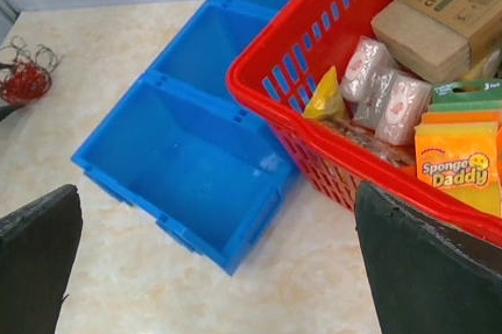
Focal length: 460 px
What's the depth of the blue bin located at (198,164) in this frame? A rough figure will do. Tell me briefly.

Around 65 cm.

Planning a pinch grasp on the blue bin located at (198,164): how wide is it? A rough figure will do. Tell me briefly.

It's about 15 cm across.

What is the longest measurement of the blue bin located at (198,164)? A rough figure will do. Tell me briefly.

close to 25 cm

